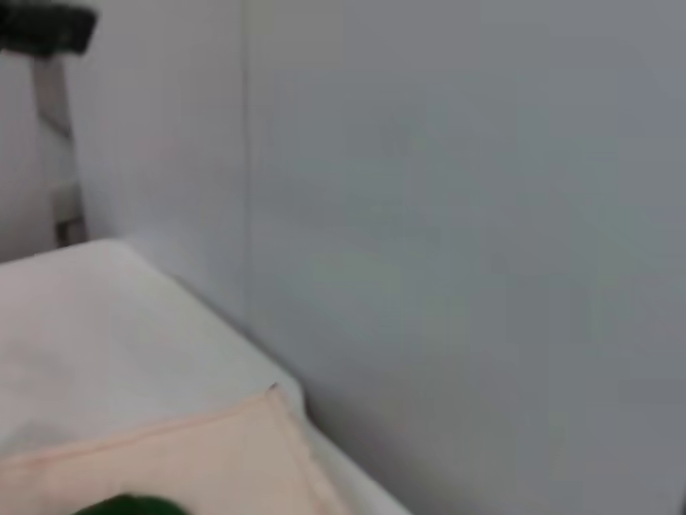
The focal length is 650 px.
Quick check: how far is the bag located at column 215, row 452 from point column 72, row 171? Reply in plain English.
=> The estimated distance from point column 72, row 171 to the bag located at column 215, row 452 is 0.541 meters.
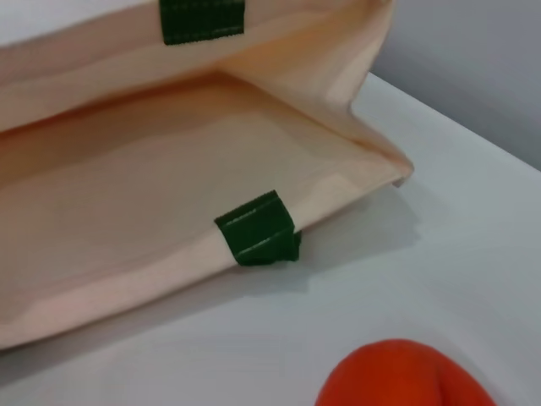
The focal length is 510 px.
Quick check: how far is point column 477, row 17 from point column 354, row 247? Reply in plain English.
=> The estimated distance from point column 354, row 247 to point column 477, row 17 is 0.184 meters.
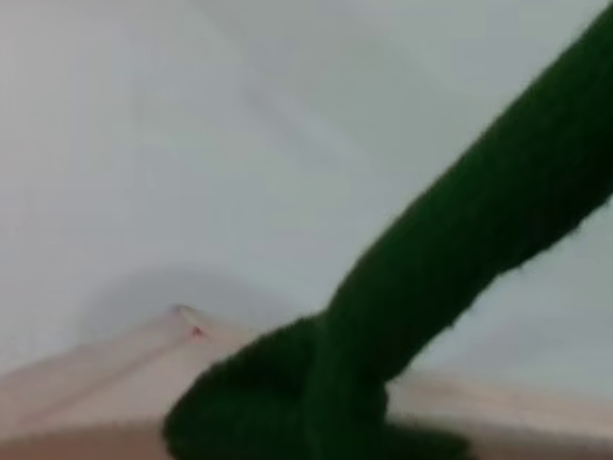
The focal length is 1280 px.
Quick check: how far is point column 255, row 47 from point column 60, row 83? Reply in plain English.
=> The estimated distance from point column 60, row 83 to point column 255, row 47 is 0.086 meters.
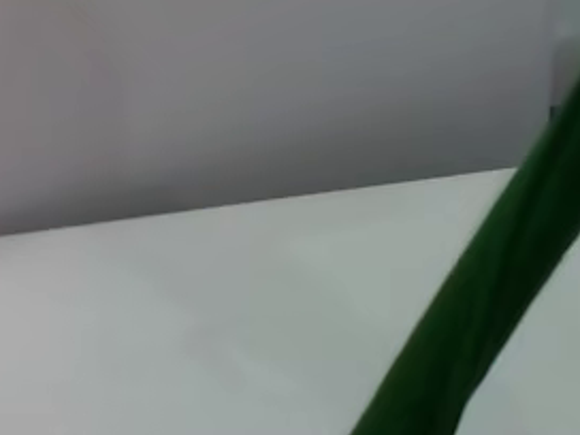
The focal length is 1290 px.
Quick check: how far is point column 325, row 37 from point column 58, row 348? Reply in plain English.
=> The estimated distance from point column 58, row 348 to point column 325, row 37 is 0.267 meters.
